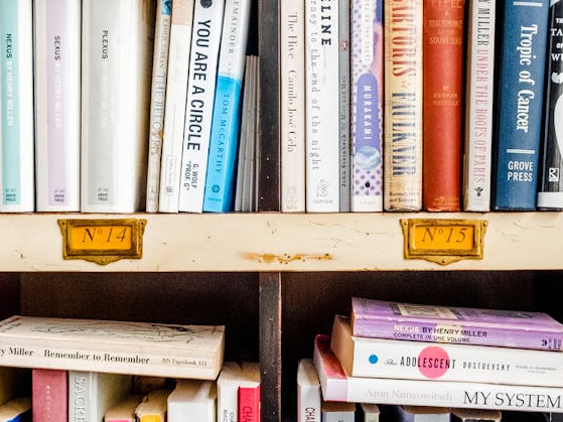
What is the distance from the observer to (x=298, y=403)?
40.7 inches

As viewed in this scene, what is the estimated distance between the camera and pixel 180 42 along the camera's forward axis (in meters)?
1.01

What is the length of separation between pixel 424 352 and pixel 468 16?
43 cm

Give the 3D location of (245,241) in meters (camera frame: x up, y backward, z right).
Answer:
(-0.04, -0.99, -0.05)

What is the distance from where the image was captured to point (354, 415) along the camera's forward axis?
102 centimetres

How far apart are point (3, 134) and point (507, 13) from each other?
66cm

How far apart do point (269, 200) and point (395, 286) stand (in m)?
0.42

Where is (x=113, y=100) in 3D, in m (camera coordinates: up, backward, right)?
(0.14, -0.99, -0.21)

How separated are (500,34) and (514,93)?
0.08 meters

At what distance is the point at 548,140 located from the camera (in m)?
1.01

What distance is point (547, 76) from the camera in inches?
39.6

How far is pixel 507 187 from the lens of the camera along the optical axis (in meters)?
1.01

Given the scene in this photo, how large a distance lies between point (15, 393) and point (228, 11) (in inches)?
24.7

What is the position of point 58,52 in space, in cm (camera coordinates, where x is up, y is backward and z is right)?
(20, -99, -28)

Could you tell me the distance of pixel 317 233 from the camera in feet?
3.25

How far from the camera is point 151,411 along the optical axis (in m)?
1.00

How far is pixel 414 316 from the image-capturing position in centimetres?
103

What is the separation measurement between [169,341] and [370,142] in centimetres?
36
